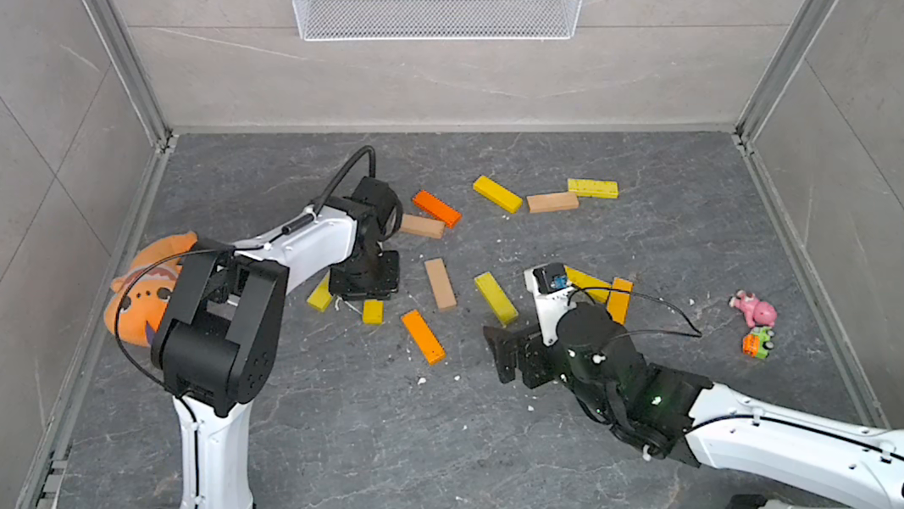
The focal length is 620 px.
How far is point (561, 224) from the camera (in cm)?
109.5
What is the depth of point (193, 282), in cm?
55.4
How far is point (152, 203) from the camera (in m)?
1.15
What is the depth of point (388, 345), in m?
0.94
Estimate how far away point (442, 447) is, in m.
0.85
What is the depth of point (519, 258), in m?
1.05
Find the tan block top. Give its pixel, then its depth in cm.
(560, 199), 112.0 cm
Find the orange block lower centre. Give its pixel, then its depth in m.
(428, 343), 0.937 m
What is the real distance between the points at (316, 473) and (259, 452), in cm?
8.5
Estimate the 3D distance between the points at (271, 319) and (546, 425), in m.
0.50
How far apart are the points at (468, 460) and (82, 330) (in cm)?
66.3
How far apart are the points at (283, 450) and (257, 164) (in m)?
0.54
